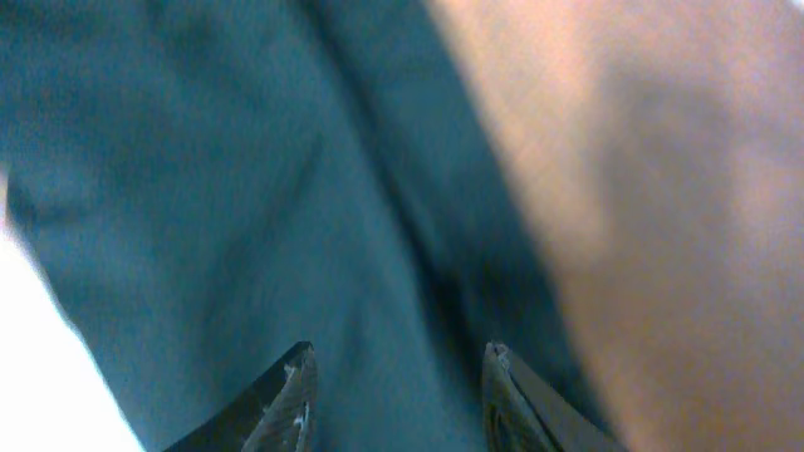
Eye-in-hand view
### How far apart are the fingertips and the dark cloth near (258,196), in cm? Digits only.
10.6

